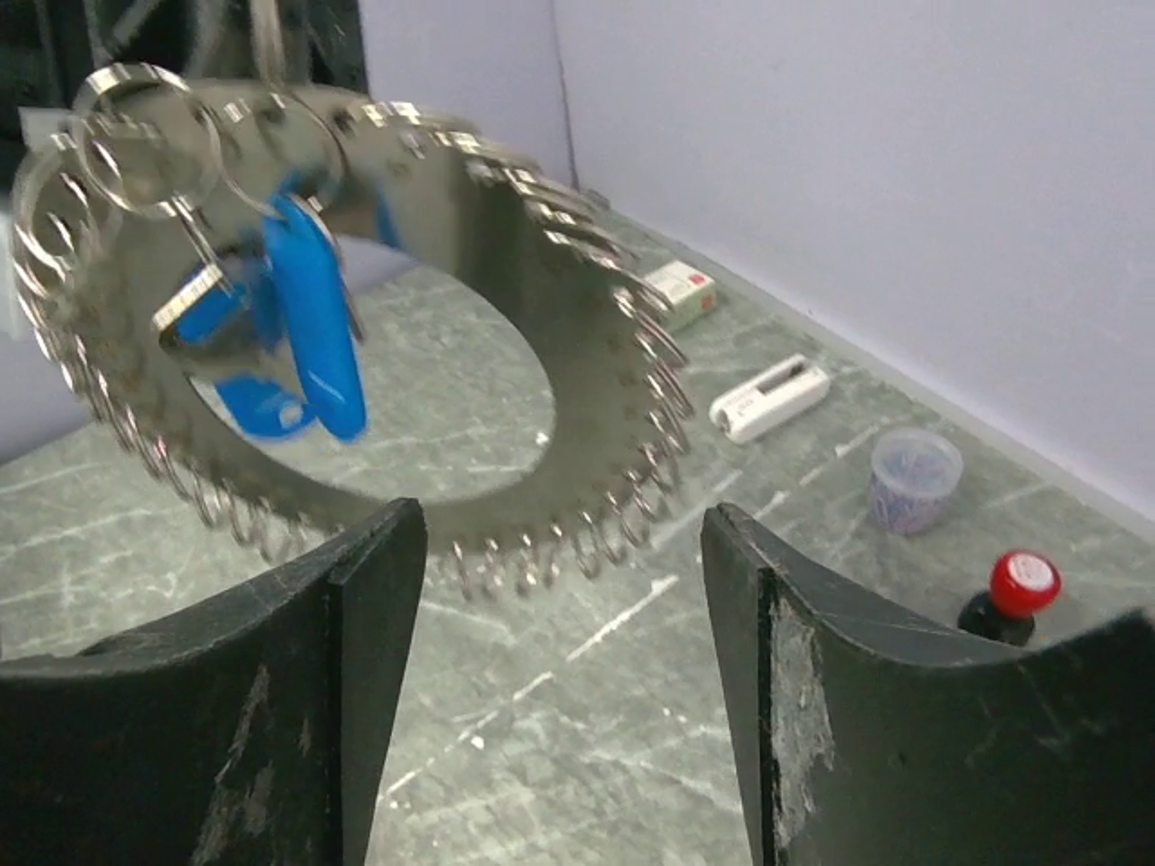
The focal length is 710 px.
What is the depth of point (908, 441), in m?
0.51
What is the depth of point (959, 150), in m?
0.50
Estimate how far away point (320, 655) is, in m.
0.09
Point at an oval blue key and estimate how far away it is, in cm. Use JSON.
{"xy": [298, 244], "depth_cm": 11.9}
